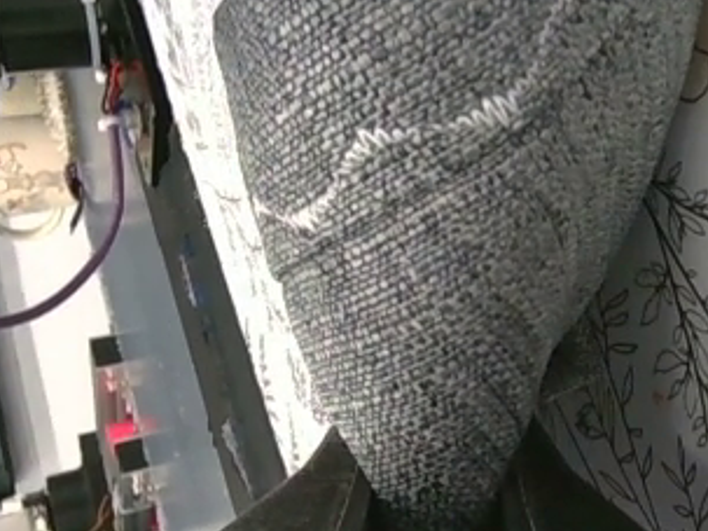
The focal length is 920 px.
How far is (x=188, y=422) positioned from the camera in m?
0.56

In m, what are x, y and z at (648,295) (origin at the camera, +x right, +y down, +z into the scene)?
(0.042, 0.004, 0.126)

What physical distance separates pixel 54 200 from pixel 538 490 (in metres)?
0.96

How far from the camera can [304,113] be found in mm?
86

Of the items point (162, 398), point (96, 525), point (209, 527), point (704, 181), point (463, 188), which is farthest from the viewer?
point (96, 525)

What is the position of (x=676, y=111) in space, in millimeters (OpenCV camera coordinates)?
(41, -20, 114)

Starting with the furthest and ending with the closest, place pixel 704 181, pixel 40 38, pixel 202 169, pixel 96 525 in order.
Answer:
pixel 96 525 > pixel 40 38 > pixel 202 169 > pixel 704 181

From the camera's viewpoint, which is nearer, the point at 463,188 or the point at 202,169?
the point at 463,188

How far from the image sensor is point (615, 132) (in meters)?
0.09

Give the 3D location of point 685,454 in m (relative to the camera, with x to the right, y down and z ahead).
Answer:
(0.047, 0.027, 0.124)

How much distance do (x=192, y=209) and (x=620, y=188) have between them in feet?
1.14

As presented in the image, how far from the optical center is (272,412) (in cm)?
35.3

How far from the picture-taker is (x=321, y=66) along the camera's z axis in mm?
83

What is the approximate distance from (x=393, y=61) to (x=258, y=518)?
0.05 meters

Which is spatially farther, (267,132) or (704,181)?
(704,181)

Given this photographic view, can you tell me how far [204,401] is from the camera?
0.48 metres

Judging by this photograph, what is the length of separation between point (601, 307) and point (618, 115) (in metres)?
0.06

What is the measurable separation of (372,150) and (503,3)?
0.02 meters

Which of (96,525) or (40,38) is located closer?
(40,38)

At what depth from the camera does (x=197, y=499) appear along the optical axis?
590mm

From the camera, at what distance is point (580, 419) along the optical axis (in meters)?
0.15

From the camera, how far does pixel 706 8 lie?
0.349ft
